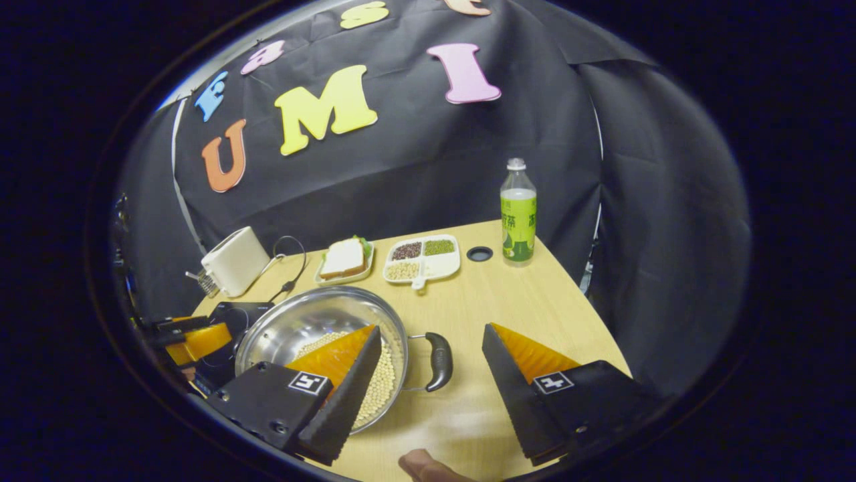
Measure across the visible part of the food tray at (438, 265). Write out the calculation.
Real size ≈ 16.6 cm
Opposite edges: (383, 269), (460, 256)
Size in the image = sqrt((460 - 383)^2 + (269 - 256)^2) = 78 px
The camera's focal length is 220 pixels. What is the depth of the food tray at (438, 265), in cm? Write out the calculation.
Distance from the camera = focal length * real size / size in the image = 220 * 16.6 / 78 = 46.8 cm
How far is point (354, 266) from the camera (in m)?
0.448
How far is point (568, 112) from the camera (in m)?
0.458
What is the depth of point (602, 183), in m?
0.555
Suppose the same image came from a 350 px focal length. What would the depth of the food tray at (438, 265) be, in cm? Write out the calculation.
Distance from the camera = focal length * real size / size in the image = 350 * 16.6 / 78 = 74.5 cm
